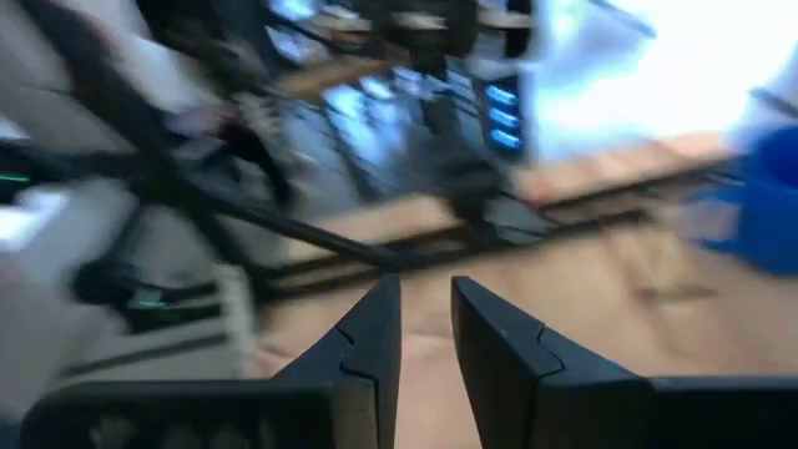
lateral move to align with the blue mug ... Right 10.4 inches.
